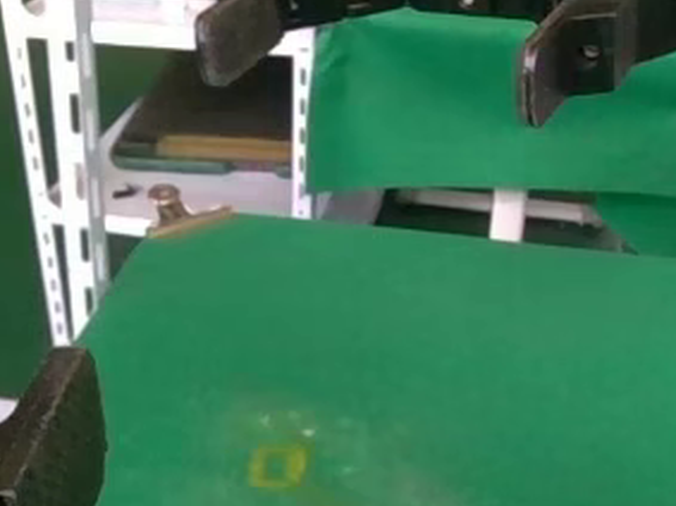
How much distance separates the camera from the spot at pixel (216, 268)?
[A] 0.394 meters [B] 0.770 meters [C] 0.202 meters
[B] 0.770 meters
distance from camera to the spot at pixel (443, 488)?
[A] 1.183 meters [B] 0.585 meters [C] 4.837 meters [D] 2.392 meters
[B] 0.585 meters
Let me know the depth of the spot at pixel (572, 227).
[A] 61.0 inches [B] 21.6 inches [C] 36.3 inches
[A] 61.0 inches
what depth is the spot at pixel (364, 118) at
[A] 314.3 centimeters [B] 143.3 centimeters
[B] 143.3 centimeters
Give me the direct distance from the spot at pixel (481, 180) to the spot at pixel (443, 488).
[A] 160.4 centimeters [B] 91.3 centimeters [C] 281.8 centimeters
[B] 91.3 centimeters
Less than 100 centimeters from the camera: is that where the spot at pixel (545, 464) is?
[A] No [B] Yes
[B] Yes
